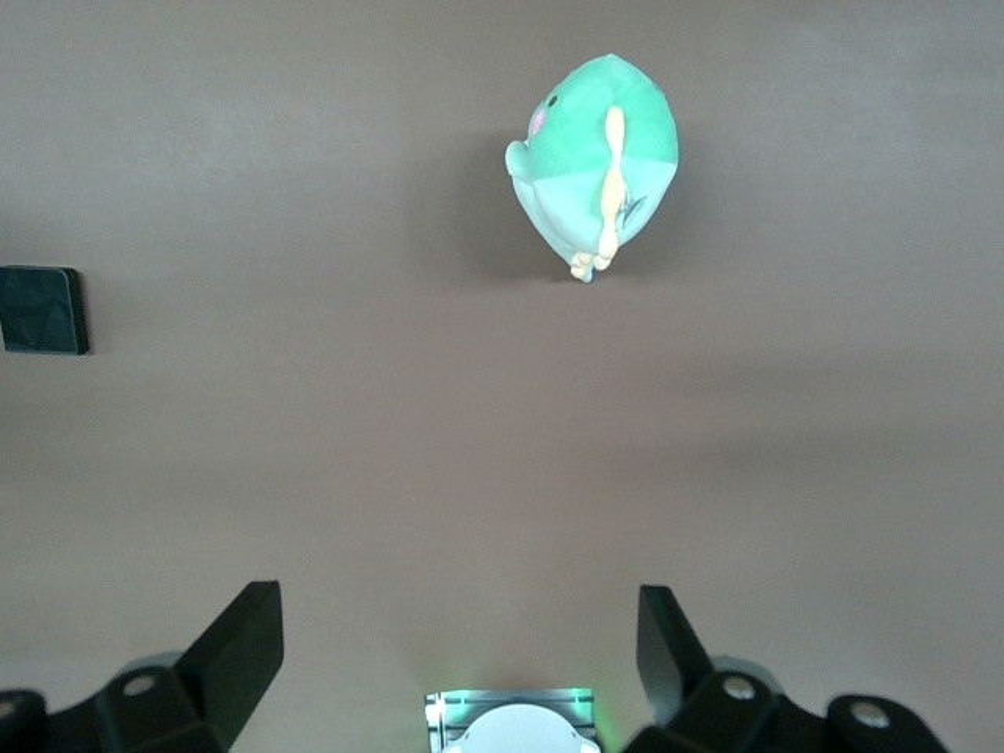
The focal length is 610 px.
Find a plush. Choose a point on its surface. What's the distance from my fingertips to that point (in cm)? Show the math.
Where the fingertips would meet: pixel (466, 600), depth ≈ 16.4 cm
Plush: pixel (598, 157), depth ≈ 38.6 cm
Ahead = object depth - fingertip depth = 38.6 - 16.4 = 22.2 cm
Right of the fingertips ≈ 7.0 cm
Down from the fingertips ≈ -20.1 cm
Total distance = √(ahead² + right² + down²) = √(22.2² + 7.0² + (-20.1)²) = 30.8 cm
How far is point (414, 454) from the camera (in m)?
0.63
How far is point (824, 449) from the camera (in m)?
0.63
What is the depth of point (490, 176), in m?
0.56
